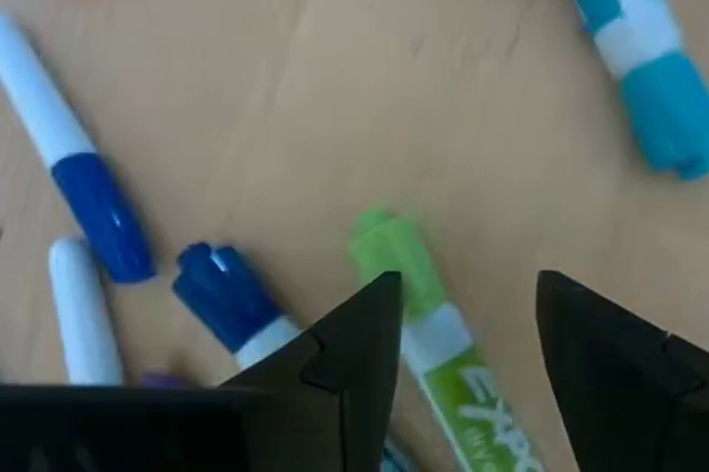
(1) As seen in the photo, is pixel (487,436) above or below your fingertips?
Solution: Pixel (487,436) appears below the fingertips in the photo.
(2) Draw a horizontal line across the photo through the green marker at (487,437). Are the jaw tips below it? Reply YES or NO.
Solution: NO.
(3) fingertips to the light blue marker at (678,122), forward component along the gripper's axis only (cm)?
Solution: About 1.0 centimeters, forward only.
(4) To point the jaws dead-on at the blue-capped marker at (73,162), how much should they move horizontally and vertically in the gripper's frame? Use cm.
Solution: The sideways and vertical offset from the gripper's axis to the blue-capped marker at (73,162) is 9.7 centimeters to the left and 2.5 centimeters up.
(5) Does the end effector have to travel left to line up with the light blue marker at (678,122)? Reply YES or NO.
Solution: NO
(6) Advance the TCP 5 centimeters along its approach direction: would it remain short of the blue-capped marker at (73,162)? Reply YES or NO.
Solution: NO
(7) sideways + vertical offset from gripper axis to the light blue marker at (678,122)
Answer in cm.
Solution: The sideways and vertical offset from the gripper's axis to the light blue marker at (678,122) is 4.9 centimeters to the right and 3.8 centimeters up.
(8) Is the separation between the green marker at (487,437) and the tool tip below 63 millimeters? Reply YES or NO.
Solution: YES
